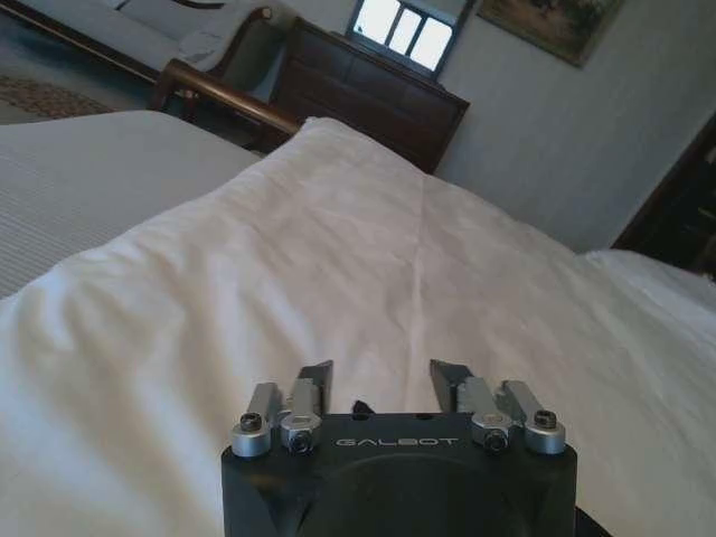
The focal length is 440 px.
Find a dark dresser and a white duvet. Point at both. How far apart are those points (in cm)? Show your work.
Dark dresser: at (331, 77), depth ≈ 270.6 cm
White duvet: at (337, 254), depth ≈ 53.3 cm
Gap across the image ≈ 119.7 cm
Depth gap = 270.6 − 53.3 = 217.3 cm
Total distance = √(gap across the image² + depth gap²) = √(119.7² + 217.3²) = 248.1 cm
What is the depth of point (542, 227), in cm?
340.8
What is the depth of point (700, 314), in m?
1.071
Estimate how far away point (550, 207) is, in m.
3.341
